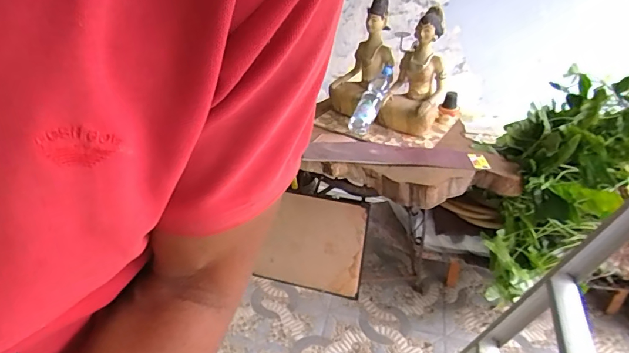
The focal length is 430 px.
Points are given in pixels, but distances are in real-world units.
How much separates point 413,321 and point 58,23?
1.516 m

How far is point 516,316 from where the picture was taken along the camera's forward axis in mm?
1093

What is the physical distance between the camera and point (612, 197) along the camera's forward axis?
110.7 cm

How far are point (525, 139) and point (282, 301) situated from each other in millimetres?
972

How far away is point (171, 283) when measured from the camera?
31.0 centimetres

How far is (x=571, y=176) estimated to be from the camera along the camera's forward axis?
1.276 metres

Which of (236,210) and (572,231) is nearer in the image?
(236,210)

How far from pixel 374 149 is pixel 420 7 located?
1.480m

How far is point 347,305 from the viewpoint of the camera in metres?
1.529

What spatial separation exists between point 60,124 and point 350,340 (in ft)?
4.530

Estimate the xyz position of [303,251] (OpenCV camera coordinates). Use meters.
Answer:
(-0.039, 0.273, 1.560)

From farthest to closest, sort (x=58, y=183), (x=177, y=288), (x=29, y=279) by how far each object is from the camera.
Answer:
(x=177, y=288) > (x=29, y=279) > (x=58, y=183)

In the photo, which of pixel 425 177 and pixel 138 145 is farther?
pixel 425 177

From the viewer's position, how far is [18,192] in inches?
7.11

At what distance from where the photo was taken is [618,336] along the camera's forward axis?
4.751 feet

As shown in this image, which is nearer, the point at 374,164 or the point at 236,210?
the point at 236,210

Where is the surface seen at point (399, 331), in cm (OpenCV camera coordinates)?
(28.2, 51.9, 145.3)

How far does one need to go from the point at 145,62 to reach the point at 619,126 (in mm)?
1368

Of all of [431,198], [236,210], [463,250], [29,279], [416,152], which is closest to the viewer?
[29,279]

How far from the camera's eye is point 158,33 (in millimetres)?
172

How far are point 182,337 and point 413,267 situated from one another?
1389 millimetres

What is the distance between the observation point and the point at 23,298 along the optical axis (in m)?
0.216

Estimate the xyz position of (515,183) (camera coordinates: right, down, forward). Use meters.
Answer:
(0.551, 0.020, 1.202)
